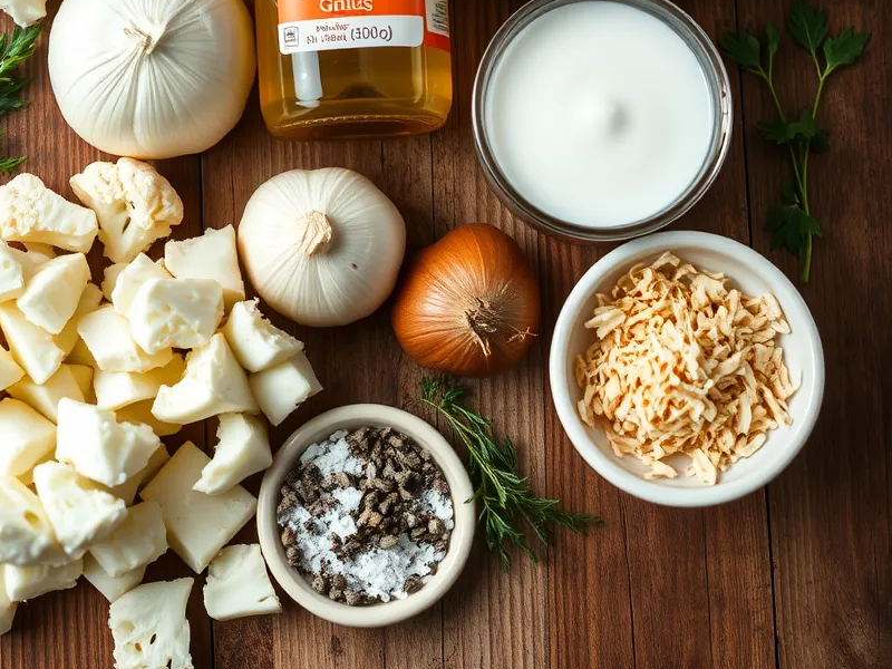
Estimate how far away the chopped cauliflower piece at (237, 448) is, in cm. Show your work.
Edge pixels: (225, 413), (225, 492)
Physical size ~ 2.9 cm
Apparent size = 492 - 413 = 79 px
Focal length ~ 1870 px
Depth = focal length * physical size / apparent size = 1870 * 2.9 / 79 = 68.6 cm
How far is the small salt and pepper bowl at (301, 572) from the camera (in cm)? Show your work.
Edge pixels: (365, 404), (365, 627)
Physical size ~ 8.3 cm
Apparent size = 627 - 404 = 223 px
Depth = focal length * physical size / apparent size = 1870 * 8.3 / 223 = 69.6 cm
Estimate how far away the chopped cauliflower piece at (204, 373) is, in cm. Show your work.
Edge pixels: (152, 407), (258, 407)
Physical size ~ 3.9 cm
Apparent size = 258 - 152 = 106 px
Depth = focal length * physical size / apparent size = 1870 * 3.9 / 106 = 68.8 cm
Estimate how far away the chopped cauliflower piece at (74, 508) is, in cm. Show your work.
Edge pixels: (44, 462), (104, 537)
Physical size ~ 3.5 cm
Apparent size = sqrt((104 - 44)**2 + (537 - 462)**2) = 96 px
Depth = focal length * physical size / apparent size = 1870 * 3.5 / 96 = 68.2 cm
